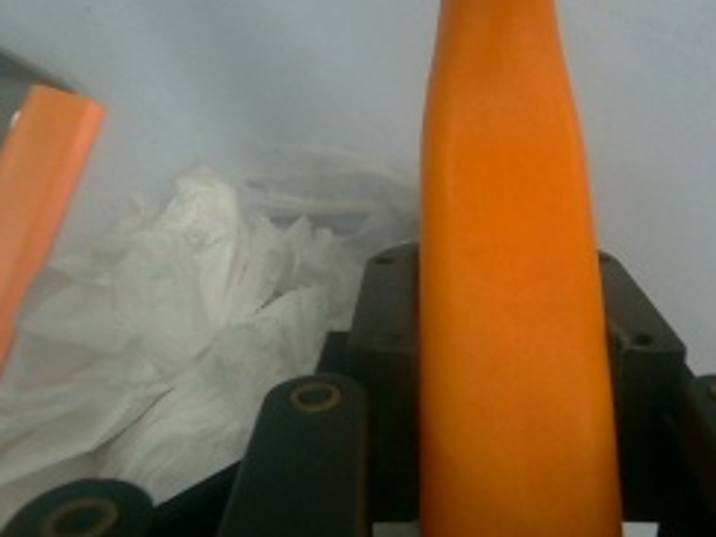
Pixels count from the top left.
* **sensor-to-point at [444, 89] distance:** 3.4 inches
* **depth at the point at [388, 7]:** 7.2 inches
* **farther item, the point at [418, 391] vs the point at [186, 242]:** The point at [186, 242]
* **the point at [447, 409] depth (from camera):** 2.9 inches
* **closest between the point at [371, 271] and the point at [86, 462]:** The point at [371, 271]
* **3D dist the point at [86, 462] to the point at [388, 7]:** 5.5 inches
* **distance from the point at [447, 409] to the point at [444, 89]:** 1.7 inches
